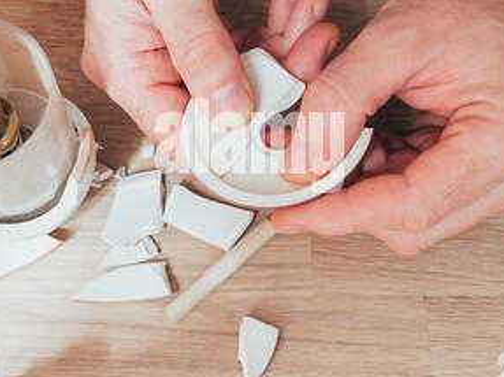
(1) Estimate the camera's range to the white ceramic base.
Solution: 0.463m
(2) What's the grasp width for the white ceramic rim fragment at (271, 155)?
Solution: 0.072m
(3) Before the grasp: does the white ceramic shard at (248, 149) fit within a 0.05m grip aperture? Yes or no?
Solution: no
